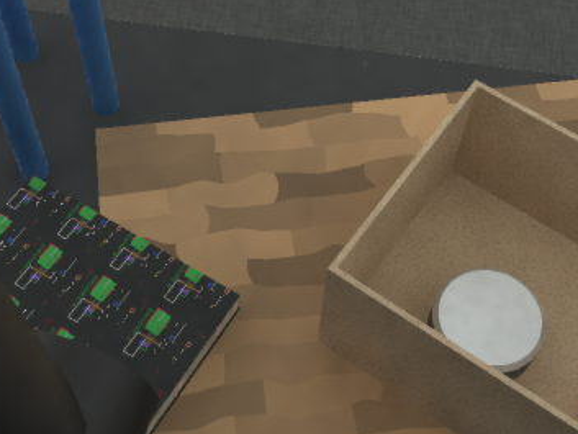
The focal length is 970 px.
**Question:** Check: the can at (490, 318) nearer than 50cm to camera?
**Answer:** no

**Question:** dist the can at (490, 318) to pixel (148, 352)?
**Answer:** ~25.4cm

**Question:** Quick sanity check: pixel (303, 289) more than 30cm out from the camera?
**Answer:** yes

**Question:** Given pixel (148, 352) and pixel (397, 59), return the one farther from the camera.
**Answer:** pixel (397, 59)

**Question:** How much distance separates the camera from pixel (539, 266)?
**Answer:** ~78.4cm

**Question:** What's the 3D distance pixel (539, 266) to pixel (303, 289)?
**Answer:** ~19.2cm

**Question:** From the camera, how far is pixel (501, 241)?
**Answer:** ~79.4cm

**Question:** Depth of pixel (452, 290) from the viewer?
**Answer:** ~73.1cm

